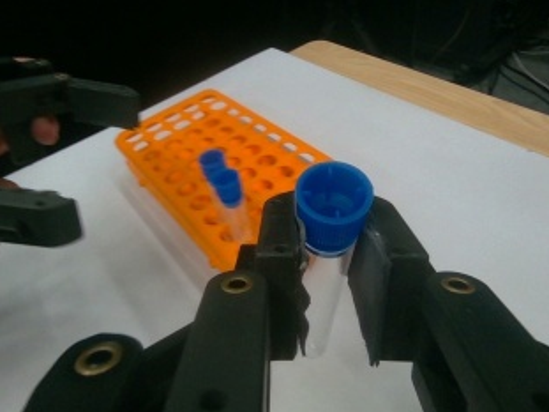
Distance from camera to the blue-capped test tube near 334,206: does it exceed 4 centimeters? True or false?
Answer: True.
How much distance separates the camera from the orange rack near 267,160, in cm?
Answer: 33.7
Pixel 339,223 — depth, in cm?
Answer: 7.0
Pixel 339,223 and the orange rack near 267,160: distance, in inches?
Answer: 10.7
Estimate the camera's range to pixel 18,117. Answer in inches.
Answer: 8.3
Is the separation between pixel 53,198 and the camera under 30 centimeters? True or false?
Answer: True.
